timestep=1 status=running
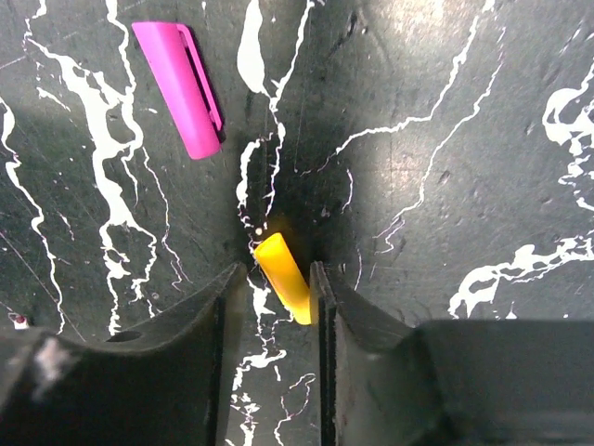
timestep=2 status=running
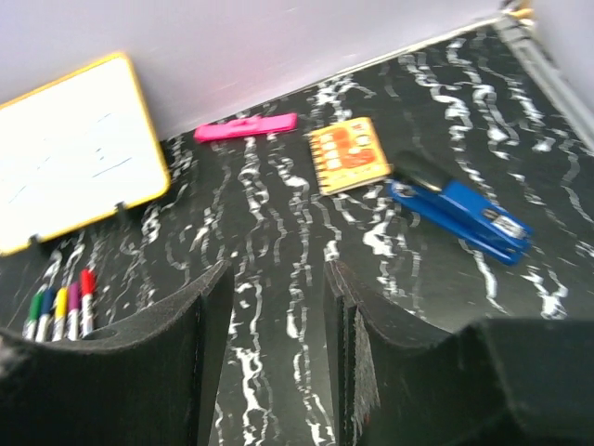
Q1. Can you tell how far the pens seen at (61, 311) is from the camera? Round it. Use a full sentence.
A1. The picture puts the pens seen at (61, 311) at a depth of 0.48 m.

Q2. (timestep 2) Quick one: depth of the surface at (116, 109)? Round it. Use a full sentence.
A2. From the lens, the surface at (116, 109) is about 0.51 m away.

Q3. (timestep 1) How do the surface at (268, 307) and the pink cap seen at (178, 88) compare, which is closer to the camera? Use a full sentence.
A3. In the comparison between the surface at (268, 307) and the pink cap seen at (178, 88), the closer to the camera is the pink cap seen at (178, 88).

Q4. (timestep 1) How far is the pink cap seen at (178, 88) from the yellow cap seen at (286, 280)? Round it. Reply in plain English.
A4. Straight-line distance, the pink cap seen at (178, 88) to the yellow cap seen at (286, 280): 0.08 m.

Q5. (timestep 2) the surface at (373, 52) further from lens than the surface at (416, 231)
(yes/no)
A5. yes

